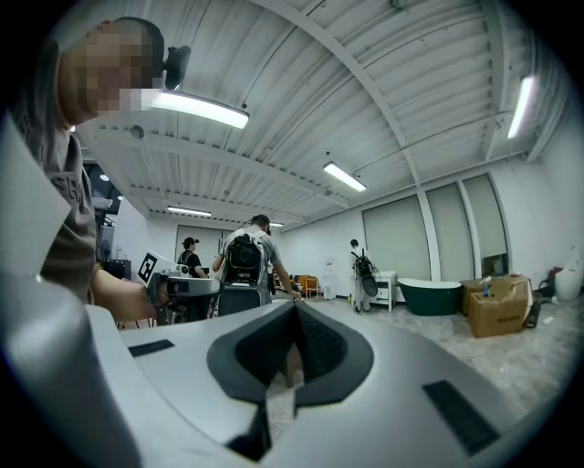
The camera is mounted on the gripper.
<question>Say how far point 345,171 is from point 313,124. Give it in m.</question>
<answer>~0.88 m</answer>
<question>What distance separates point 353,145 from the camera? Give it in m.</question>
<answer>~1.86 m</answer>
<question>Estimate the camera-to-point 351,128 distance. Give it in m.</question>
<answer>~1.54 m</answer>
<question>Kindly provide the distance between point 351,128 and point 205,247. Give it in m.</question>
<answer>~5.52 m</answer>
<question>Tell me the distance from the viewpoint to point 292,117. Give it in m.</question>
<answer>~1.41 m</answer>
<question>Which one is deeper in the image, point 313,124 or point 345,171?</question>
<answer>Point 345,171</answer>
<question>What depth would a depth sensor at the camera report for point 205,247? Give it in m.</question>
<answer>~4.66 m</answer>
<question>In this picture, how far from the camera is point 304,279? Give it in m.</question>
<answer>~4.49 m</answer>
